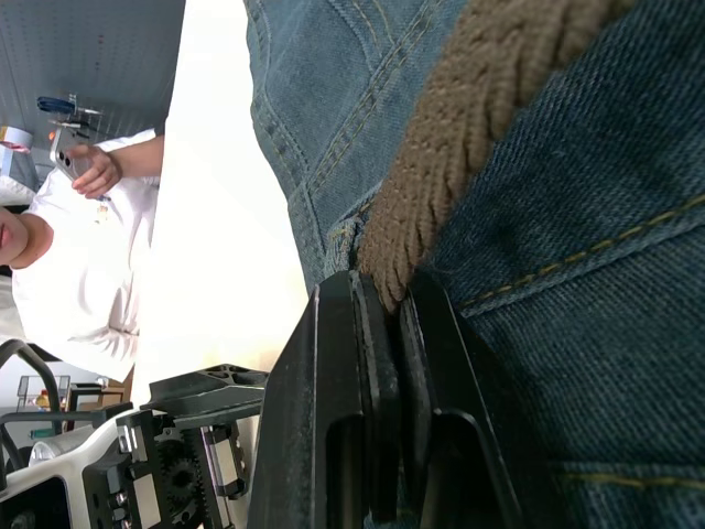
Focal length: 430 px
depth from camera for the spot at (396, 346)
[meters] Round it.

0.07 meters

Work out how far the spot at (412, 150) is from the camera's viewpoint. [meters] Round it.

0.07 meters

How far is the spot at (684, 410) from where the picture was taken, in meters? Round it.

0.06 meters

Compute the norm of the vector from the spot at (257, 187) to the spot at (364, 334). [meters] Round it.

0.19 meters

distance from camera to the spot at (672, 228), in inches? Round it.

3 inches

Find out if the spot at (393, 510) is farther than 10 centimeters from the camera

no

